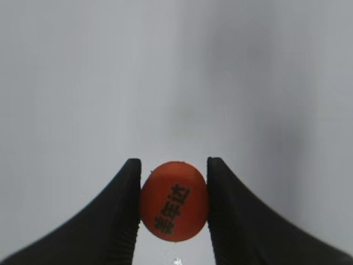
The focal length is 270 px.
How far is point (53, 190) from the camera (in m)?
0.250
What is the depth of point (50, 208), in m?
0.250
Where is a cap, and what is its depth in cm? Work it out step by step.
Location: (173, 201)
Edges: (173, 161), (173, 241)
Size in pixels = 241 - 161 = 80 px
True size ~ 3.2 cm
Distance from the camera = focal length * true size / size in pixels = 270 * 3.2 / 80 = 10.8 cm
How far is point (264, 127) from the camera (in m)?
0.231
